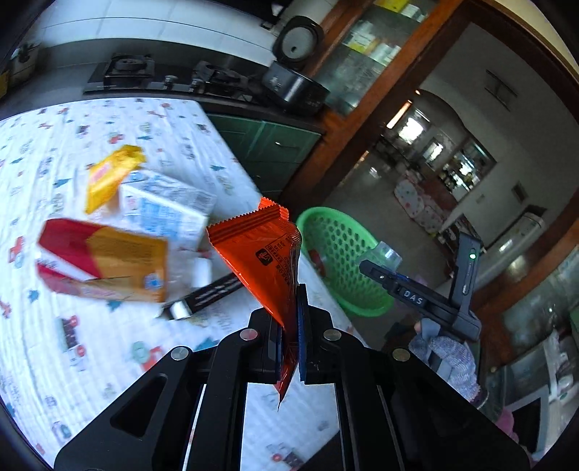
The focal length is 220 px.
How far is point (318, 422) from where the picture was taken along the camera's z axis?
183 millimetres

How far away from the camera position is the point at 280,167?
3.724 feet

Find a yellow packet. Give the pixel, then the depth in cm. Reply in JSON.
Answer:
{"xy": [108, 177], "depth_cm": 18.4}

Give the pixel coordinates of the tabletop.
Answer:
(43,174)

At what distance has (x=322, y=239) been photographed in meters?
0.573

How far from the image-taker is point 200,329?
19.9cm

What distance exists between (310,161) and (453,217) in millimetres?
3615

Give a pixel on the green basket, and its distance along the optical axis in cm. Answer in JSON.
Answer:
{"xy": [336, 253], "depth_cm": 59.7}

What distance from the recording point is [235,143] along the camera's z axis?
823mm

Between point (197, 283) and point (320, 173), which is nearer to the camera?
point (197, 283)

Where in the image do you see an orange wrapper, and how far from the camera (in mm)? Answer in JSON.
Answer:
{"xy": [260, 253], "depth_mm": 93}

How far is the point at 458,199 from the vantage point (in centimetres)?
360.9

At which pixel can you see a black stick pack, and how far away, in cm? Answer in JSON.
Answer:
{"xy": [210, 293], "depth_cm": 18.7}

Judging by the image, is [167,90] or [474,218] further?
[474,218]

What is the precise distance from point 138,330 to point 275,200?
1.276 m

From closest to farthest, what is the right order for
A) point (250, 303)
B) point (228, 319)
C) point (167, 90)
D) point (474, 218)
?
point (228, 319)
point (250, 303)
point (167, 90)
point (474, 218)

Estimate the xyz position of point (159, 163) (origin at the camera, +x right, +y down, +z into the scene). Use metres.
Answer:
(-0.217, -0.117, 0.309)

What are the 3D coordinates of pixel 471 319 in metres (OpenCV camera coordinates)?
(0.180, 0.086, 0.157)

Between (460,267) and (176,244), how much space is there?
32.1cm

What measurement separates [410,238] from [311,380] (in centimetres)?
329.7

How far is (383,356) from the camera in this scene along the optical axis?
6.7 centimetres

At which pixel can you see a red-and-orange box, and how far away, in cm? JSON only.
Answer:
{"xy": [105, 261], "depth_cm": 13.0}

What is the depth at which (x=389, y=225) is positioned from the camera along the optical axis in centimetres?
273.4
